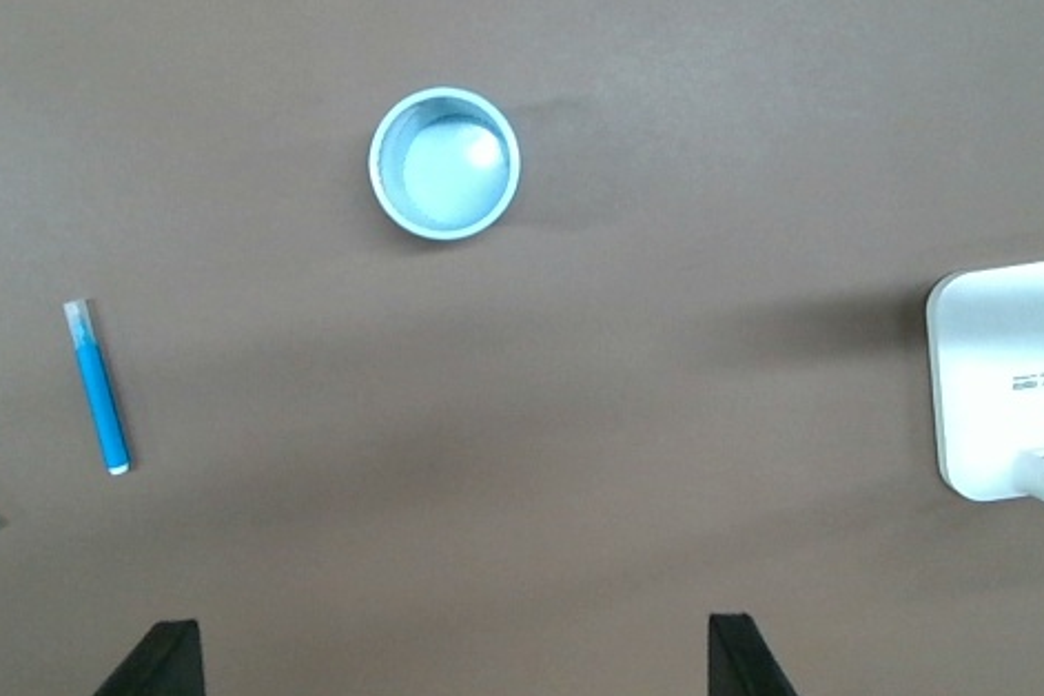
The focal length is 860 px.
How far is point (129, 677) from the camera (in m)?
0.127
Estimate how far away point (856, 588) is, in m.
0.645
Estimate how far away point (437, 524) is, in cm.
64.6
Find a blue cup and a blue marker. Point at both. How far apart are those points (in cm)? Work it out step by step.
Blue cup: pixel (444, 167), depth ≈ 60.4 cm
Blue marker: pixel (96, 386), depth ≈ 62.5 cm
Gap across the image ≈ 30.1 cm
Depth gap = 62.5 − 60.4 = 2.1 cm
Straight-line distance = √(gap across the image² + depth gap²) = √(30.1² + 2.1²) = 30.2 cm
